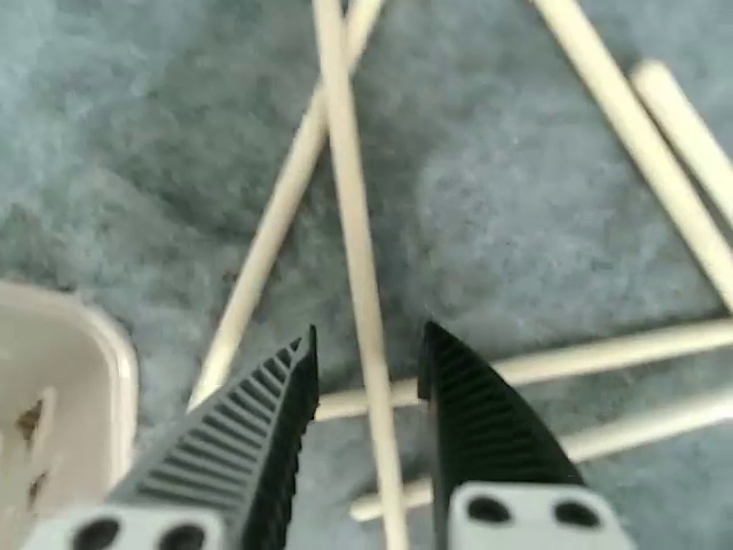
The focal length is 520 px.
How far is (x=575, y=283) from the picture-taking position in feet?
0.39

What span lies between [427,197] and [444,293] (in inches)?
0.92

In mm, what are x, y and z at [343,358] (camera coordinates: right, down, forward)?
(-6, 21, 132)

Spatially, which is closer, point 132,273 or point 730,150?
point 730,150

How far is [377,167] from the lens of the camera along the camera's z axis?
120mm

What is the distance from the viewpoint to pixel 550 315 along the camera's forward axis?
0.12 meters

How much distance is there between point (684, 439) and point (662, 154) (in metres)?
0.07

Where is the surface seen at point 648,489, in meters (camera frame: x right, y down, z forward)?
(0.071, 0.053, 0.129)

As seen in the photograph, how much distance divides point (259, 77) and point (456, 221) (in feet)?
0.18

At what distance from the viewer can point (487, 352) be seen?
0.13 m

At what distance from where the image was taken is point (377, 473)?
13.8 centimetres

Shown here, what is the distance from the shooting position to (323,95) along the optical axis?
11.7 cm

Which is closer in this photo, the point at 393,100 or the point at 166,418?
the point at 393,100

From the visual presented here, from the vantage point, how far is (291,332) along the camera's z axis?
13.2 cm

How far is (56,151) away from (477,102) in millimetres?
103

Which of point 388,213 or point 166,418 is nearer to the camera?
point 388,213

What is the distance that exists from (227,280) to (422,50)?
2.81 inches

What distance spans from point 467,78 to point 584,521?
88 mm

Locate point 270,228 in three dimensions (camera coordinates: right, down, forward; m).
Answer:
(-0.023, -0.012, 0.125)

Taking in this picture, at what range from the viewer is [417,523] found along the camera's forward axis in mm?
140

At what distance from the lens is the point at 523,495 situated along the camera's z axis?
0.07m
